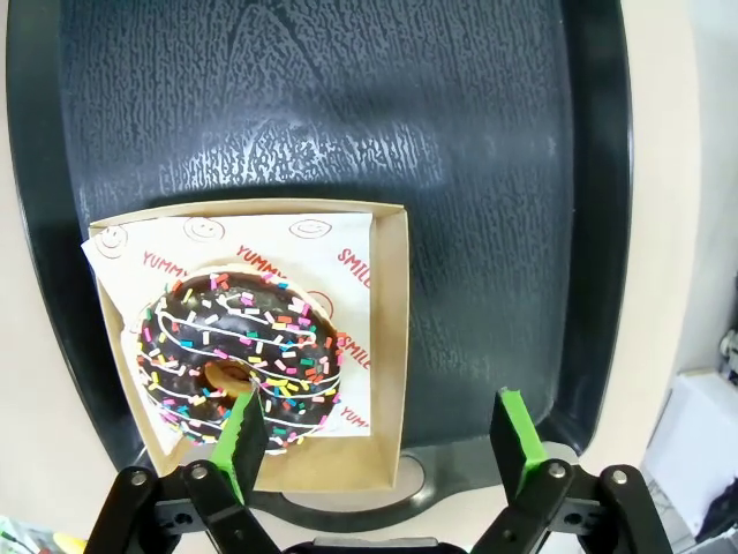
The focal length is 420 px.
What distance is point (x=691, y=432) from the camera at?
about 47.3 inches
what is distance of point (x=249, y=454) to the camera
about 4.6 inches
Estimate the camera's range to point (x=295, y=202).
about 6.5 inches
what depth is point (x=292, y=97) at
about 6.5 inches
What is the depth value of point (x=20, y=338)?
about 8.1 inches
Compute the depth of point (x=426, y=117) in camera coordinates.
about 6.7 inches
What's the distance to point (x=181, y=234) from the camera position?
about 5.9 inches
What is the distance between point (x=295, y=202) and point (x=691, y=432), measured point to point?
about 68.5 inches
